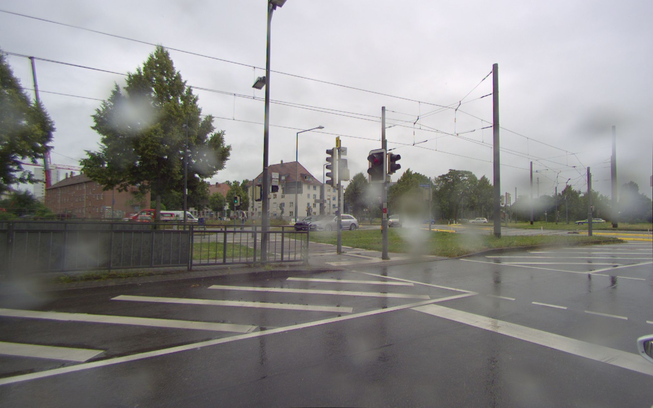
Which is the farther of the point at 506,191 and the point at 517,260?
the point at 506,191

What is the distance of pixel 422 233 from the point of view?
20792 mm

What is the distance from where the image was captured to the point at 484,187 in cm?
7969

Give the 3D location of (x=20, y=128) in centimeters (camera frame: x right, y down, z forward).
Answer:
(-2105, -515, 2289)

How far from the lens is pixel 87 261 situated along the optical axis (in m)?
6.19

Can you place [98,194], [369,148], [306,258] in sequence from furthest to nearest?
[98,194] → [369,148] → [306,258]

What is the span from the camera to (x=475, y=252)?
11.0 metres

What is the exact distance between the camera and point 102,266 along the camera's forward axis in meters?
6.29

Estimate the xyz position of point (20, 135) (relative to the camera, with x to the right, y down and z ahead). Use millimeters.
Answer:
(-23686, -5215, 25705)

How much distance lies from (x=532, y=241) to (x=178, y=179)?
86.4 ft

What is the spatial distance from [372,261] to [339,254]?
200 cm

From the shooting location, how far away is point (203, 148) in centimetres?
2924

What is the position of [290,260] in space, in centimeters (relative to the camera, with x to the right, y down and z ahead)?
(-101, 135, 870)

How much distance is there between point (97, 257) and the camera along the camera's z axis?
624 centimetres

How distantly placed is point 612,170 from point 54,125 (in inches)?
1805

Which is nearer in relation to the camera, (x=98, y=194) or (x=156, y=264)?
(x=156, y=264)

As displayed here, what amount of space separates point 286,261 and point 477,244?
708 cm

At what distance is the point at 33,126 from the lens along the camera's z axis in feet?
73.7

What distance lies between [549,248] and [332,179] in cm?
828

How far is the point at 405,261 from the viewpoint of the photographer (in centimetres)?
930

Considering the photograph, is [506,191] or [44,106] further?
[506,191]

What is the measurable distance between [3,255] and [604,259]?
1428cm

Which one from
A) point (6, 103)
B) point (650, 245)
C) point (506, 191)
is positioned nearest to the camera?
point (650, 245)
